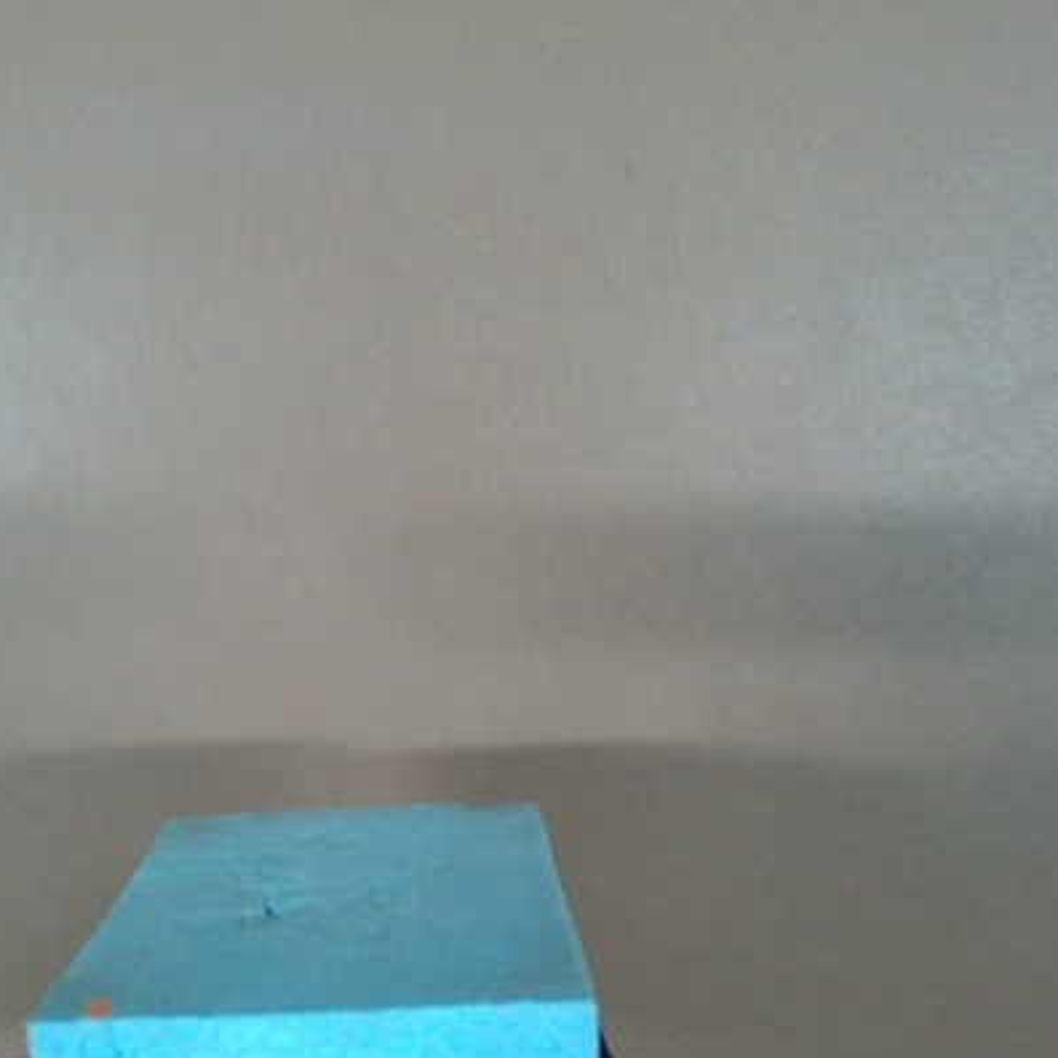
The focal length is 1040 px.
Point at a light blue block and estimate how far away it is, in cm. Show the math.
Location: (319, 963)
Opposite edges: (70, 969), (586, 969)
Apparent size = 586 − 70 = 516 px
Physical size ≈ 5.9 cm
Depth = focal length × physical size / apparent size = 1040 × 5.9 / 516 = 11.9 cm
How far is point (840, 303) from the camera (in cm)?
22.1
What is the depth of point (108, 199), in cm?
21.6
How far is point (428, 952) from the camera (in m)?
0.118
